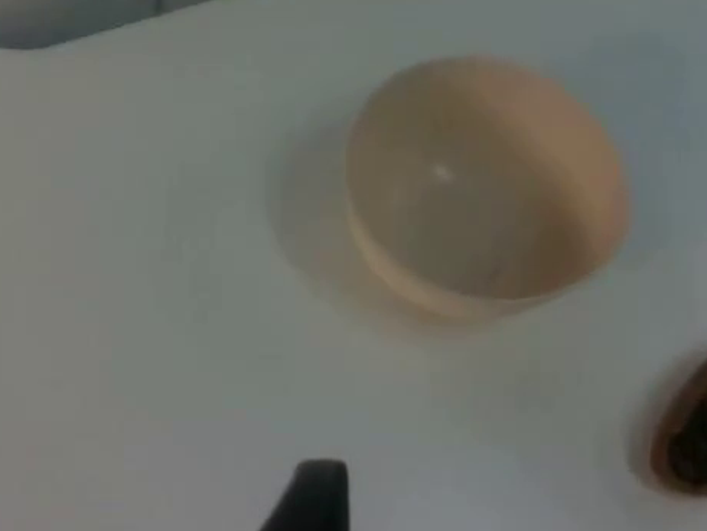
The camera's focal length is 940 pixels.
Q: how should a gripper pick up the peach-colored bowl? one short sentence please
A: pinch the rim gently with one finger inside and one outside, then lift straight up.
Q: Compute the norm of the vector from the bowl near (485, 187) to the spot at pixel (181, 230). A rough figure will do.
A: 17 cm
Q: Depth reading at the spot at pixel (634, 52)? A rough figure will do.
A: 61 cm
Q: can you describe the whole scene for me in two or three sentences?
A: a plain peach or beige bowl sits on a pale, whitish surface, and it looks empty. a brown item with a dark middle is partly cut off at the right edge, and a dark gripper tip pokes in from the bottom. the picture is a bit dim and blurry.
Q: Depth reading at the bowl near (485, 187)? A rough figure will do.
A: 54 cm
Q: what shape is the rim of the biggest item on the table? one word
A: round
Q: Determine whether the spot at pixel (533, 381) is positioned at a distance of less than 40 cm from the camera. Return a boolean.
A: False
